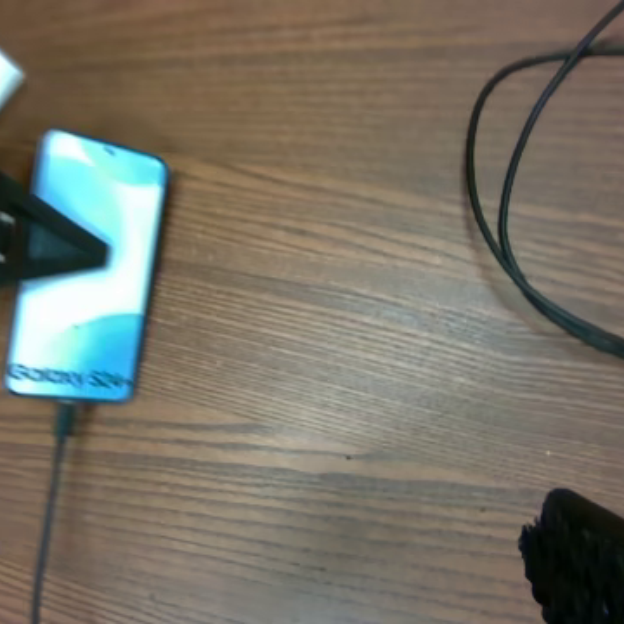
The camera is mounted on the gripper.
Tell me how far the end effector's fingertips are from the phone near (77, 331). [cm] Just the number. 27.0
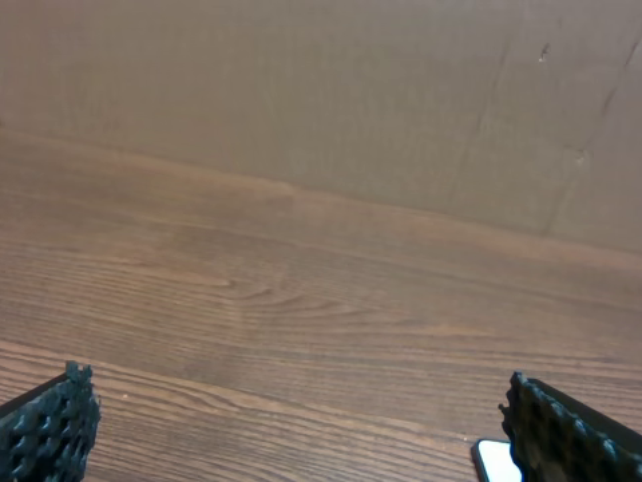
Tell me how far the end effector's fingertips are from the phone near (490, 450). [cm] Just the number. 24.9
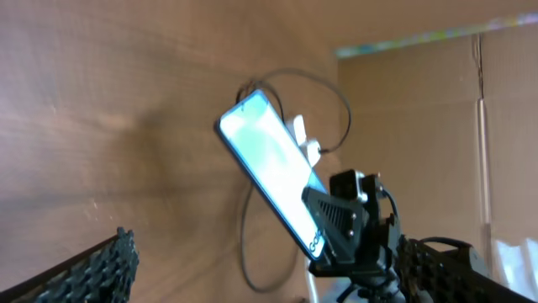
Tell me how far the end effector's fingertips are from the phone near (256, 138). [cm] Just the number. 16.2
